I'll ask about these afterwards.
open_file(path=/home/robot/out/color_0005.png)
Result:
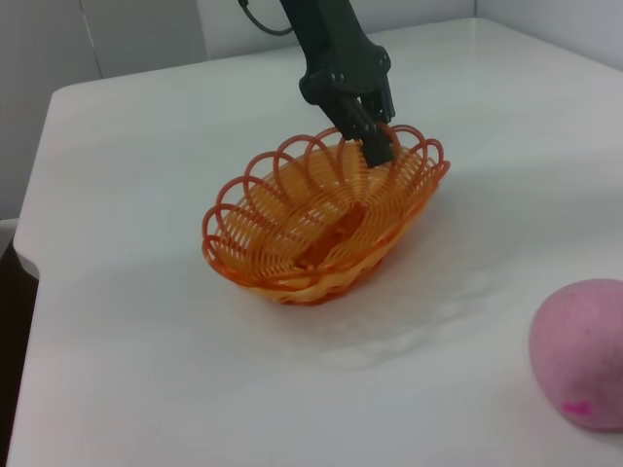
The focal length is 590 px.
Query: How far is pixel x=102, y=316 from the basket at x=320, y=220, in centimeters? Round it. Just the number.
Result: 15
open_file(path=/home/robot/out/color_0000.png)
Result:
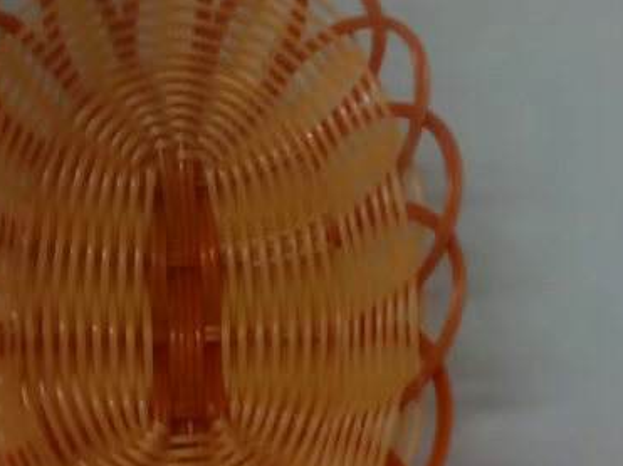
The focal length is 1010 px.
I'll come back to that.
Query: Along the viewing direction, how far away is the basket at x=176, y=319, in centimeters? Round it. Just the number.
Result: 25
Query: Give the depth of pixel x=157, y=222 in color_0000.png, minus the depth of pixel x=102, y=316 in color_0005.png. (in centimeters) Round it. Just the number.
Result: -8
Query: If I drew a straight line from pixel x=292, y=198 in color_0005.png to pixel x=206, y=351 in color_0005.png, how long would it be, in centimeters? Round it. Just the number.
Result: 13
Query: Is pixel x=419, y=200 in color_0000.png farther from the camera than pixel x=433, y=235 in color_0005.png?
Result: no
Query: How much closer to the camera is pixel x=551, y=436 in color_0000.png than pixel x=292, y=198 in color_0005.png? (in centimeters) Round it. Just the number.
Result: 13
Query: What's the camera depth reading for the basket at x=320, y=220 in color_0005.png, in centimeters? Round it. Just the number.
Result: 39
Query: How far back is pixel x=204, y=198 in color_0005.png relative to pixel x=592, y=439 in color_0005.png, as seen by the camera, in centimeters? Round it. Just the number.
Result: 21
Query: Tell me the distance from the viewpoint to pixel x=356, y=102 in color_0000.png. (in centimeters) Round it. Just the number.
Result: 26
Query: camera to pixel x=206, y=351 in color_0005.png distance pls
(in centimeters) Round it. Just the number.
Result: 31
